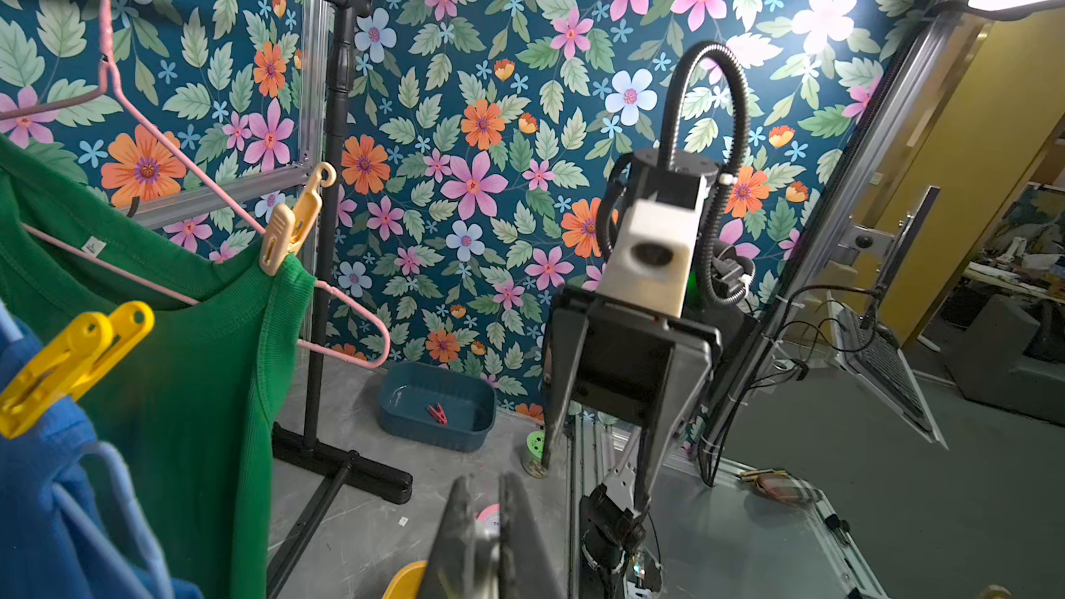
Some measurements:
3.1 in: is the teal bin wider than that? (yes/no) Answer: Yes.
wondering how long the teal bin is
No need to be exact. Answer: 10 in.
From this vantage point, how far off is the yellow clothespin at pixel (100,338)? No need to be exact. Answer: 5 in.
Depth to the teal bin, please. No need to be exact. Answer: 38 in.
